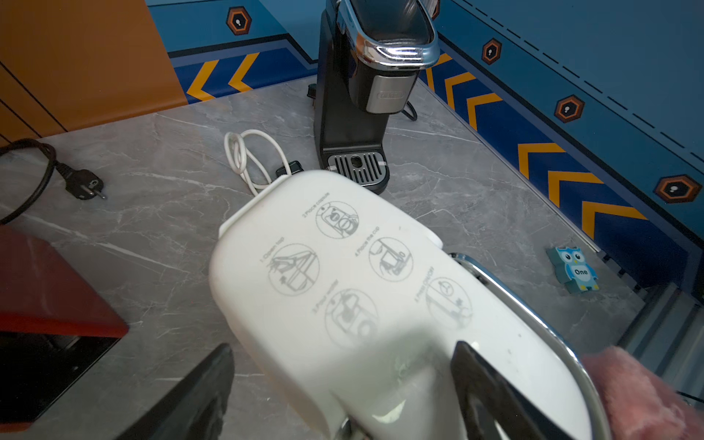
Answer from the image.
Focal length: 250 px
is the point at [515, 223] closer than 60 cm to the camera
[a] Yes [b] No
[a]
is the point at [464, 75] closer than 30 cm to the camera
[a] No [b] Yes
[a]
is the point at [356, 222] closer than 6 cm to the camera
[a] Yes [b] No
[b]
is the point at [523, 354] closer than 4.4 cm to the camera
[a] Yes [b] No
[b]
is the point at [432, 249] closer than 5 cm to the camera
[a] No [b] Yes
[a]
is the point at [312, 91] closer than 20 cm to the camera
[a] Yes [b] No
[b]
